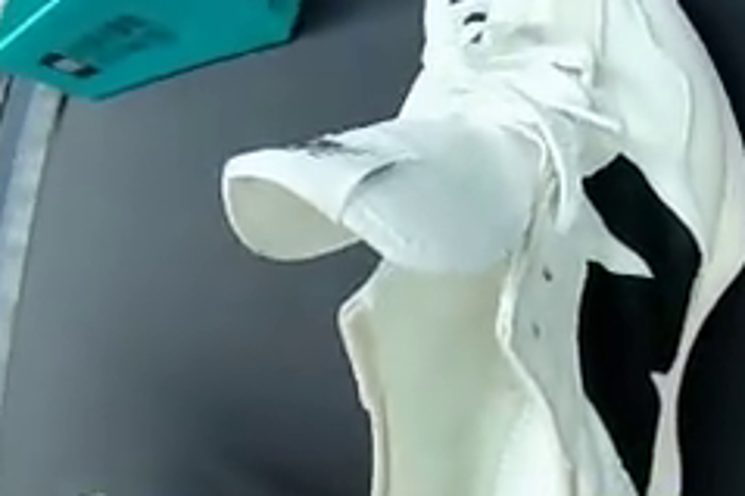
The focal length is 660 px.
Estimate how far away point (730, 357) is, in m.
0.214
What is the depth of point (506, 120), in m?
0.184
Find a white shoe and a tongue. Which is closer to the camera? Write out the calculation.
White shoe: at (575, 73), depth ≈ 19.9 cm
Tongue: at (437, 191), depth ≈ 15.1 cm
Depths: 15.1 < 19.9
Closer to the camera: tongue
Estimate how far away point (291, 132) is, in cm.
41.9
